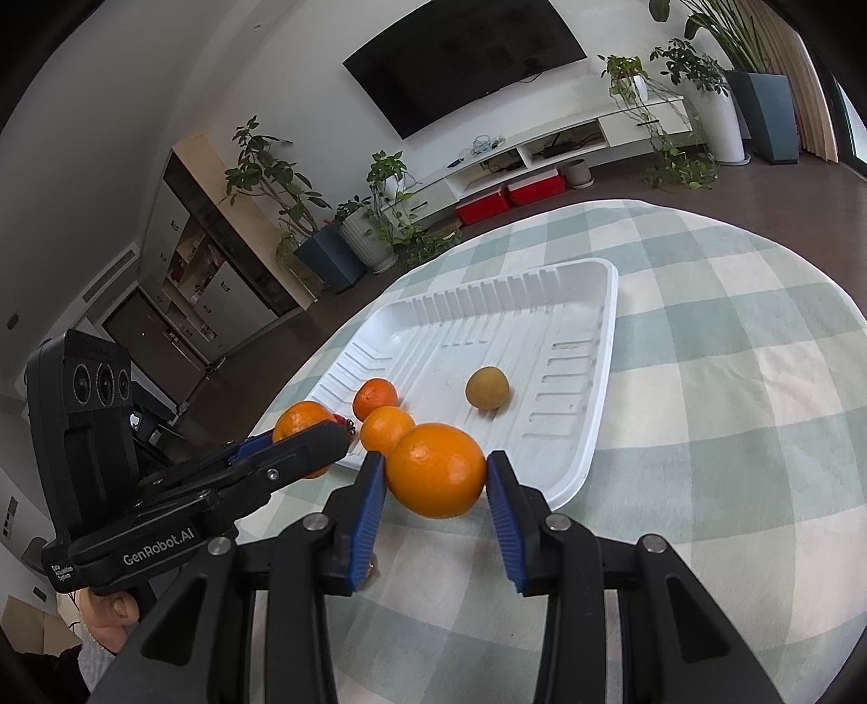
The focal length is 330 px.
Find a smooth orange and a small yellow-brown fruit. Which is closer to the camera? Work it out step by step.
Smooth orange: pixel (434, 468), depth ≈ 10.7 cm
Small yellow-brown fruit: pixel (489, 384), depth ≈ 20.8 cm
Compare the depths: 10.7 < 20.8
Answer: smooth orange
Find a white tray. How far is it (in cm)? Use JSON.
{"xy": [543, 324], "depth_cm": 25.5}
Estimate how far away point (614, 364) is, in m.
0.188
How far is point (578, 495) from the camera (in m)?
0.147
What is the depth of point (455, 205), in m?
2.052
